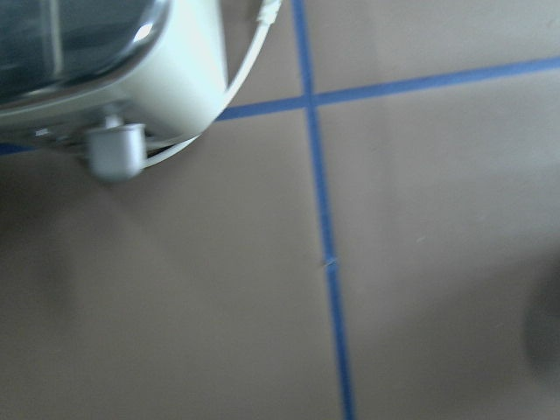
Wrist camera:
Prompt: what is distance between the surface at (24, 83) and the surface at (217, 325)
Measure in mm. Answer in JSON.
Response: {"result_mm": 239}

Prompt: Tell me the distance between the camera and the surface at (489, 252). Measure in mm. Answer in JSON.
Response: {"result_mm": 339}

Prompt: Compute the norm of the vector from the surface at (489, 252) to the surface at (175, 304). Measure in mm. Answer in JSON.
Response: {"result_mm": 266}

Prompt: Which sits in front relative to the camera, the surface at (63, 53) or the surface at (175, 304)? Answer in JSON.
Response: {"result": "surface at (63, 53)"}

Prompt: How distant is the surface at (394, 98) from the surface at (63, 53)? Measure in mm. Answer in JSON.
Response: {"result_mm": 255}

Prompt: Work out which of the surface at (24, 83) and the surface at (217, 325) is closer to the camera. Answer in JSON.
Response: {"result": "surface at (24, 83)"}

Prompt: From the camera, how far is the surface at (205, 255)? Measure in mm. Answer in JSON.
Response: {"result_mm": 340}

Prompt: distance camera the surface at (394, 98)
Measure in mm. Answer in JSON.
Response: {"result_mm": 336}

